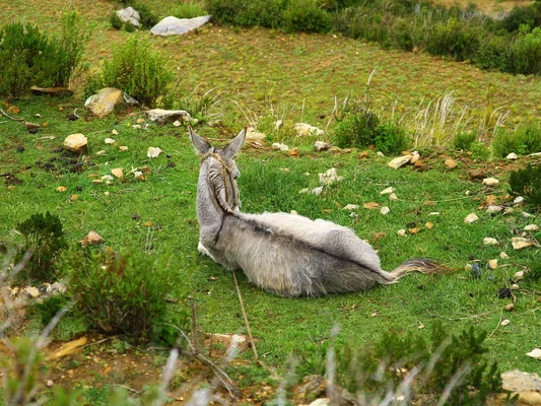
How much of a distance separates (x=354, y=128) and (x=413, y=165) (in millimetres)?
1456

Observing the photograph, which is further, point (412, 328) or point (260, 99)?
point (260, 99)

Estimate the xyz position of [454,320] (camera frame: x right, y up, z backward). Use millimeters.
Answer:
(1566, -1000, -7026)

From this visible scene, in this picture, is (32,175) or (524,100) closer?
(32,175)

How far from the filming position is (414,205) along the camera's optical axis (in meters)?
9.41

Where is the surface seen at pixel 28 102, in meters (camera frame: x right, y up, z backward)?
(-3.70, 1.55, -12.57)

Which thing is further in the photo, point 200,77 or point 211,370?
point 200,77

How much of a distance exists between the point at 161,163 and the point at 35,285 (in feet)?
11.9

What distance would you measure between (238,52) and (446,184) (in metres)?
9.51

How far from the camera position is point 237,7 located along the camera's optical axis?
1970 cm

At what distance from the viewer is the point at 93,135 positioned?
37.4 ft

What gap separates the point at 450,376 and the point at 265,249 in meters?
2.98

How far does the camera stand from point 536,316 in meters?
6.94

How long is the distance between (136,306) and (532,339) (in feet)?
10.3

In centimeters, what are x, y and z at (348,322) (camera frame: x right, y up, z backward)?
(67, -102, -706)

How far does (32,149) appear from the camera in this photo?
1108 cm

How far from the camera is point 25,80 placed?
1258 centimetres

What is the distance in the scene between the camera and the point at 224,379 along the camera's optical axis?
5217 millimetres

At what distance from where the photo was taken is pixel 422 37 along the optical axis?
18.7 meters

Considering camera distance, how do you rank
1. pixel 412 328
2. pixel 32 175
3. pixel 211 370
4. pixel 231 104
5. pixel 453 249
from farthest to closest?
pixel 231 104, pixel 32 175, pixel 453 249, pixel 412 328, pixel 211 370

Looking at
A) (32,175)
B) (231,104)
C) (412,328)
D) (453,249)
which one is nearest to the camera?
(412,328)

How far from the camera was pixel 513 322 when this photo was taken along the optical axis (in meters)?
6.87

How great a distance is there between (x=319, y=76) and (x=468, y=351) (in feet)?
41.6
